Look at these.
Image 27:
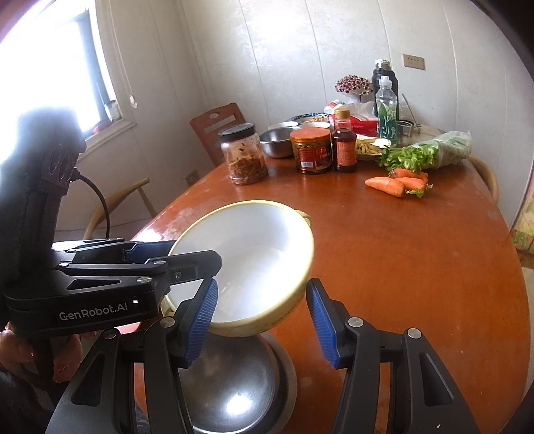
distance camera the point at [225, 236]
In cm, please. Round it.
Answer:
18 cm.
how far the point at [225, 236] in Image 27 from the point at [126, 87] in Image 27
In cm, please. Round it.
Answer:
121 cm.
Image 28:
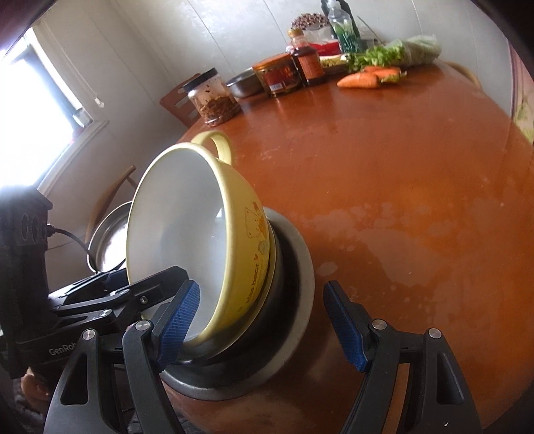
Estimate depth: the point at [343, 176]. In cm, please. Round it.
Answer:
20 cm.
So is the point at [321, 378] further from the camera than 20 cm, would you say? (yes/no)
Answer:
No.
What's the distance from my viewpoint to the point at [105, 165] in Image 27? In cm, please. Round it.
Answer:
81 cm.
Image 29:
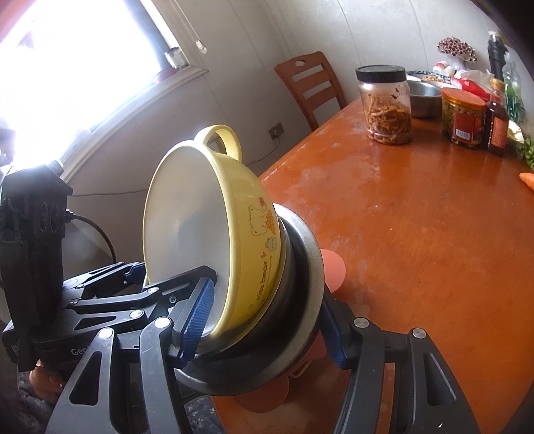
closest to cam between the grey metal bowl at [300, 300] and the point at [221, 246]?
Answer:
The grey metal bowl at [300, 300].
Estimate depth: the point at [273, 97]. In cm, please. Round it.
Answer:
107 cm.
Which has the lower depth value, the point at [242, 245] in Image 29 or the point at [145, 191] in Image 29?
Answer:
The point at [242, 245] in Image 29.
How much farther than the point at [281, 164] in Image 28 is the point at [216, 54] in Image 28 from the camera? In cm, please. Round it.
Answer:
68 cm.
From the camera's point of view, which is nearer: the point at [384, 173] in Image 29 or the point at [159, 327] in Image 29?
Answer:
The point at [159, 327] in Image 29.
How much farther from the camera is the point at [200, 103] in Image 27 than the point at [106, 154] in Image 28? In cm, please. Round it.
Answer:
43 cm.
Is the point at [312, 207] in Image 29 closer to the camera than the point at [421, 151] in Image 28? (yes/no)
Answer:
No.
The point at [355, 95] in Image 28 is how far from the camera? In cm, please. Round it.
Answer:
29 cm.
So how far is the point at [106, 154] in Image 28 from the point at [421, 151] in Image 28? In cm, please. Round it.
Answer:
127 cm.
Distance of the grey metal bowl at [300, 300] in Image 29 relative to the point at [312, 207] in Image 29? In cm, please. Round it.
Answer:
19 cm.
